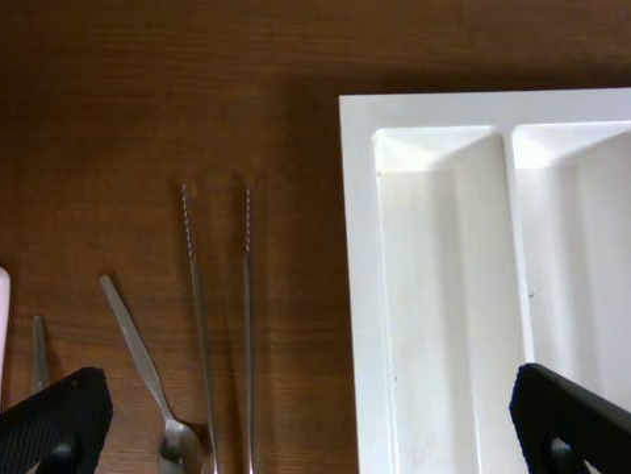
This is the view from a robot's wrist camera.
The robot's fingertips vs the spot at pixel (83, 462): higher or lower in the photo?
Higher
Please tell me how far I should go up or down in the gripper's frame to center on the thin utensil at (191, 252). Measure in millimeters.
down by 55
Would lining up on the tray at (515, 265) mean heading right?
Yes
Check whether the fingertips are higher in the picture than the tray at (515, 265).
No
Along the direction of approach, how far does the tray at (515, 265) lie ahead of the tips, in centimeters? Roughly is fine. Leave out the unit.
13
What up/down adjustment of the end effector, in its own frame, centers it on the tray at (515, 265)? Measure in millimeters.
down by 41
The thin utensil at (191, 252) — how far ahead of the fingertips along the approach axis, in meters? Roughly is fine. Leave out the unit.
0.17
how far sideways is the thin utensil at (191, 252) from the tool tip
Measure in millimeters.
left by 78
